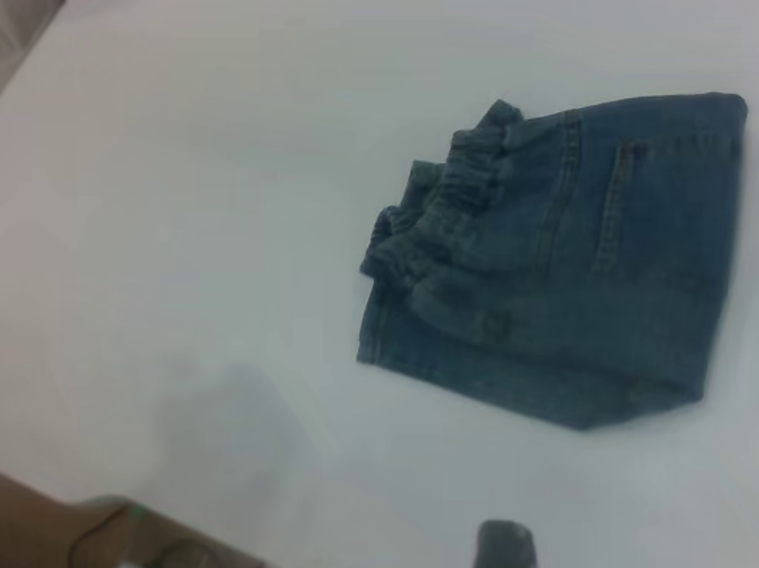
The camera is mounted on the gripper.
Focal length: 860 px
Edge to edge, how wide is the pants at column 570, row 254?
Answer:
roughly 29.0 centimetres
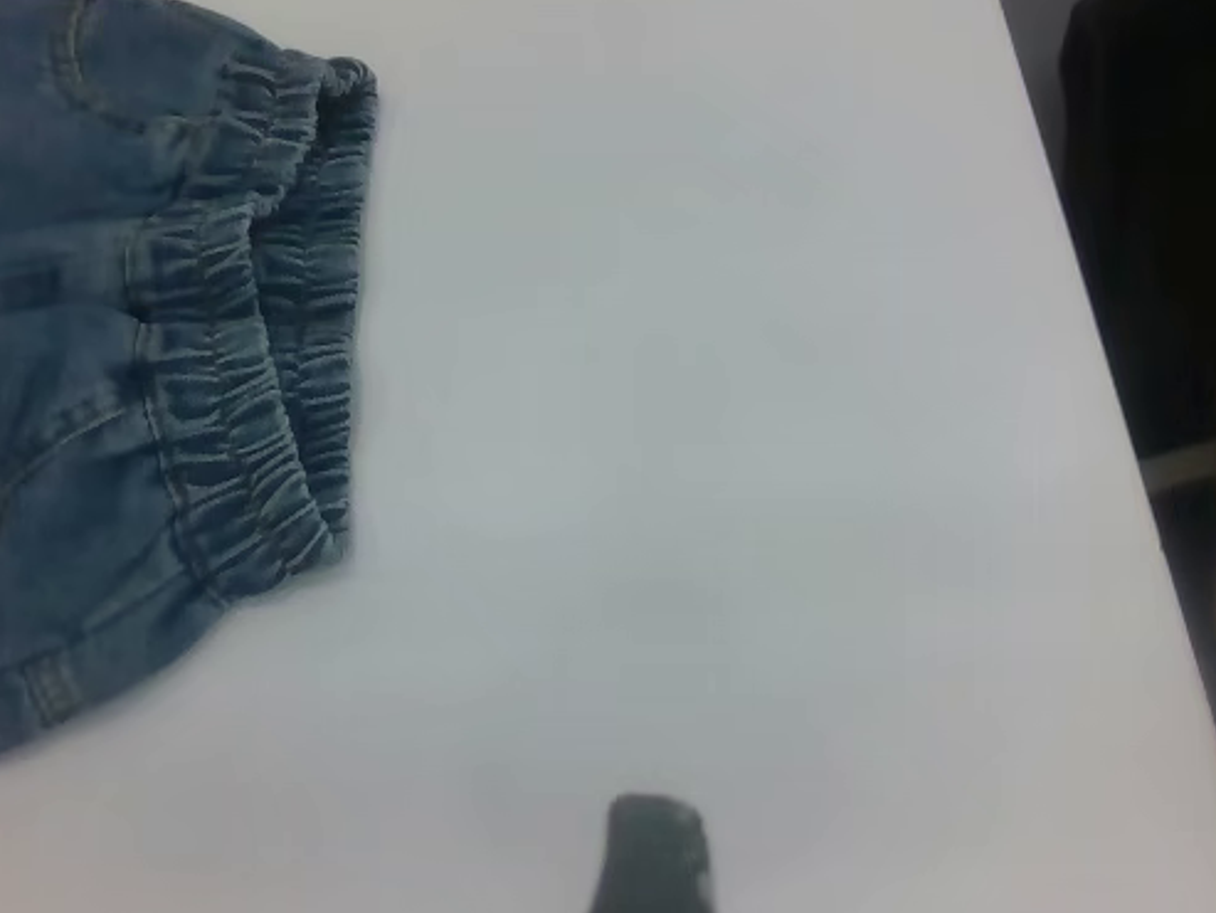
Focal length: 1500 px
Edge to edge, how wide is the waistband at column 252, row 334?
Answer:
roughly 7.1 centimetres
